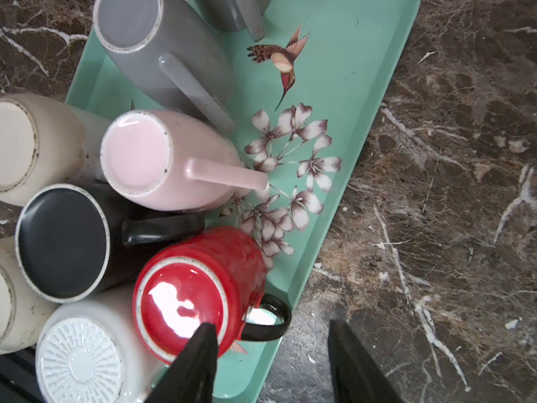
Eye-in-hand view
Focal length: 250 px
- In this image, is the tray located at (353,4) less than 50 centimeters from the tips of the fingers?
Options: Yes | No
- Yes
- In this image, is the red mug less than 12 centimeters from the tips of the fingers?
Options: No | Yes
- Yes
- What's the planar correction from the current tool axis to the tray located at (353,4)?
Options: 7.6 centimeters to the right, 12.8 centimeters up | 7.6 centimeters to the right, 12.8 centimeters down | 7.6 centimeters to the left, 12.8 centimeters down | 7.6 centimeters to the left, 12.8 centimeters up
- 7.6 centimeters to the right, 12.8 centimeters up
